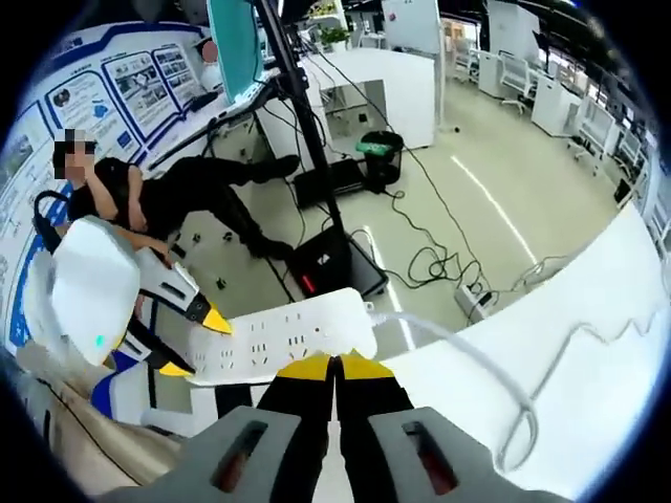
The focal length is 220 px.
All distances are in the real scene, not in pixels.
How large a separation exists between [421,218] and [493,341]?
1.11 metres

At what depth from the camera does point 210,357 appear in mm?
198

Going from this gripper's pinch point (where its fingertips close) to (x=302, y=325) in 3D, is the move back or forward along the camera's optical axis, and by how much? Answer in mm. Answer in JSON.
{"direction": "forward", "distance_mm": 76}

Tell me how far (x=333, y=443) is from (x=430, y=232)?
1.14m

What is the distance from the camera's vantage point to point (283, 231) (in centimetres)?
135.0

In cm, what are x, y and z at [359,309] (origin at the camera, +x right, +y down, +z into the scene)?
(2.3, 5.1, 20.1)

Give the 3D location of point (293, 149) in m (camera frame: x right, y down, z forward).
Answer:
(-0.257, -0.649, 1.237)

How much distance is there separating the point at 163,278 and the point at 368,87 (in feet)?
5.43

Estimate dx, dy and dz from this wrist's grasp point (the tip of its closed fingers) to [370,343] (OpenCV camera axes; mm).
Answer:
(20, 22, 53)

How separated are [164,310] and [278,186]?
52.78 inches

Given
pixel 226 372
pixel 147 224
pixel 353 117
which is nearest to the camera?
pixel 226 372

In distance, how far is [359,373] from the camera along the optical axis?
82 mm

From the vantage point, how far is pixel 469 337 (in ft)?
0.56

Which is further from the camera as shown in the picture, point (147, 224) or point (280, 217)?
point (280, 217)

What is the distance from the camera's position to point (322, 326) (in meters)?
0.20

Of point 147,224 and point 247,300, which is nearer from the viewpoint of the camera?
point 147,224

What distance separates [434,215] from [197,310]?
4.096 feet

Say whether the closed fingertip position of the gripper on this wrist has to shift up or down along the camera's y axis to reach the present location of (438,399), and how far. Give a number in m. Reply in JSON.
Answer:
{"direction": "down", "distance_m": 0.073}

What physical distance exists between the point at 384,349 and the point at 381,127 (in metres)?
1.49

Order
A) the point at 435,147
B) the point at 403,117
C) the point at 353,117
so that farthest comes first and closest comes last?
1. the point at 353,117
2. the point at 435,147
3. the point at 403,117

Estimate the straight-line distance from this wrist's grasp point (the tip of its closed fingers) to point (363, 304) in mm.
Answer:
78

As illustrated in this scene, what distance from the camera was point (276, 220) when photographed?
141.6 cm

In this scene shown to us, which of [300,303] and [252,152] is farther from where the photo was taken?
[252,152]

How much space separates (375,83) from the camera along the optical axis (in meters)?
1.10

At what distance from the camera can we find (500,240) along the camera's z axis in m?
0.99

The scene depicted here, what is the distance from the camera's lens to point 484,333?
6.60 inches

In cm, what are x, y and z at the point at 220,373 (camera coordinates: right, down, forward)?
(-12.0, 12.5, 18.6)
